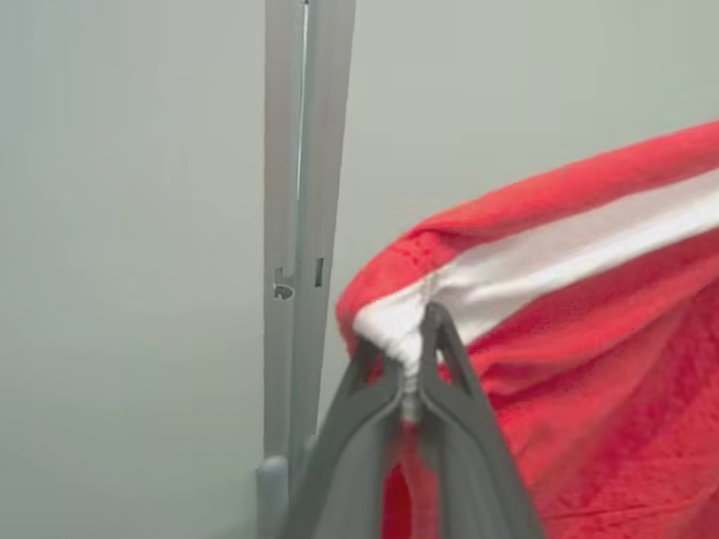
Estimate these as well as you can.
What distance is there between the spot at pixel (587, 103) and the spot at pixel (656, 7)?
Options: 2 cm | 12 cm | 3 cm | 6 cm
12 cm
Between the spot at pixel (374, 66) and the spot at pixel (679, 76), what's the distance?
Options: 84 cm | 40 cm | 374 cm | 178 cm
40 cm
Does the gap between the lens and the spot at pixel (526, 82) exceed 30 cm?
Options: No | Yes
Yes
between the spot at pixel (237, 286) and the spot at pixel (679, 76) which is further from camera
Options: the spot at pixel (237, 286) | the spot at pixel (679, 76)
the spot at pixel (679, 76)
So how far away from us is the spot at pixel (656, 7) in this picture?
Options: 36 cm | 53 cm
53 cm
What distance is the spot at pixel (592, 5) from the camera at?
Options: 49 cm | 73 cm
49 cm
Which is the closer of the two, the spot at pixel (587, 103) or the spot at pixel (374, 66)?
Options: the spot at pixel (374, 66) | the spot at pixel (587, 103)
the spot at pixel (374, 66)
